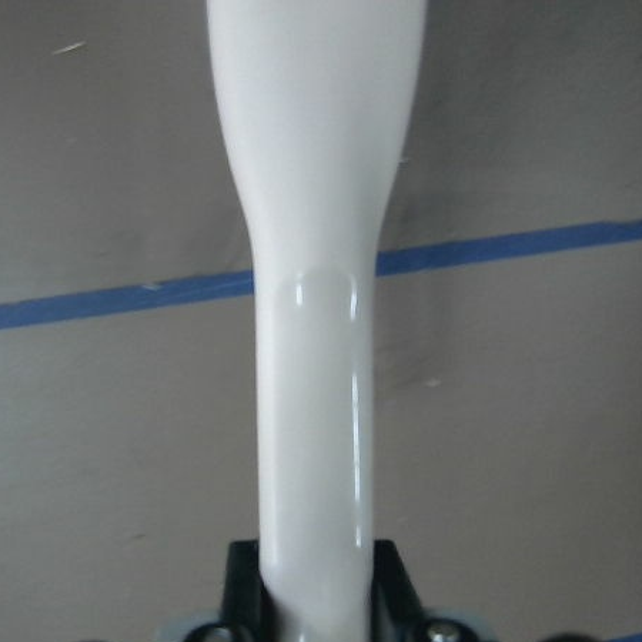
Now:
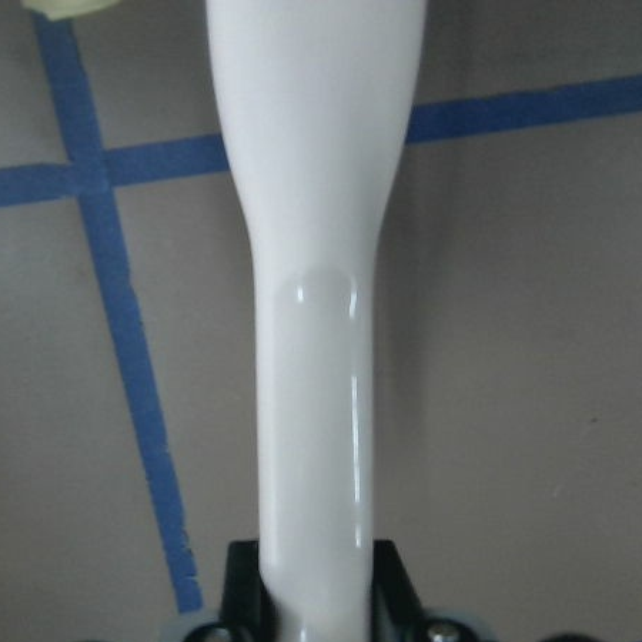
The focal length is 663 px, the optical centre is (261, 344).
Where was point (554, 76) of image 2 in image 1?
[0, 291]
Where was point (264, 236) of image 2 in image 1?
moved
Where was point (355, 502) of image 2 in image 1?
moved
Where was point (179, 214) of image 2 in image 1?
out of view
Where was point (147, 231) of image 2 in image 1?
out of view
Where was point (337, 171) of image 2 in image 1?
moved
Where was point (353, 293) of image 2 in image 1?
moved
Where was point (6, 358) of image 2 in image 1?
out of view
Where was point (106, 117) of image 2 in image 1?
out of view
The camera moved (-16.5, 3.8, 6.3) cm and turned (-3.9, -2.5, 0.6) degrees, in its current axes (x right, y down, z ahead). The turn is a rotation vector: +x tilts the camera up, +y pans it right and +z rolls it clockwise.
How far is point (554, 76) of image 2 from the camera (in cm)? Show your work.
In image 1: (0, 291)
Lens distortion: small
With the camera's turn undone = (0, 291) rotated by (3.9, 2.5, -0.6) degrees = (30, 249)
Parallax in x = 30 - 554 = -524 px
Pixels from centre = 30 - 261 = -231 px
Depth = (focal length × move right - pixels from centre × move ahead) / parallax = (663 × (-16.5) - (-231) × 6.3) / (-524) = (-10939.5 - (-1455.3)) / (-524) = -9484.2 / (-524) = 18.1 cm
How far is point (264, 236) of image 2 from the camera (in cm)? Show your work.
In image 1: it moved, so can't triangulate
Estimated depth ≈ 12.9 cm
